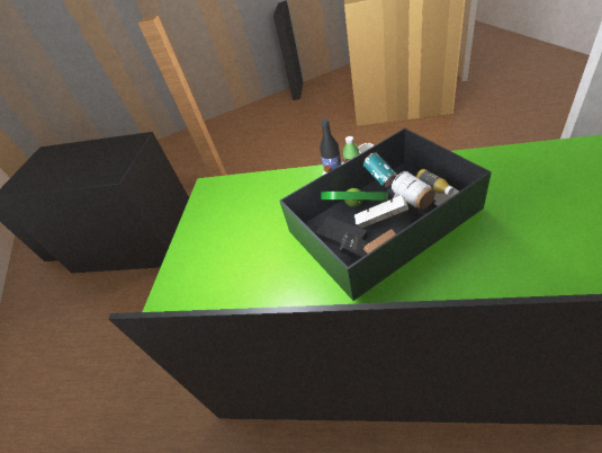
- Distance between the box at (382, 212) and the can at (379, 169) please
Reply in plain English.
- Close to 0.16 m.
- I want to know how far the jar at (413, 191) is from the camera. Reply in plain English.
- Looks like 1.26 m.
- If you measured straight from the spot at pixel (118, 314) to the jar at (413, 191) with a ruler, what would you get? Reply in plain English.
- 1.04 m
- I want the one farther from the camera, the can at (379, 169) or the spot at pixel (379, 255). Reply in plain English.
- My answer is the can at (379, 169).
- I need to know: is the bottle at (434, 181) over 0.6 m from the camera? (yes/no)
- Yes
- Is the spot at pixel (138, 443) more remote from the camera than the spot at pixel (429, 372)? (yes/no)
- Yes
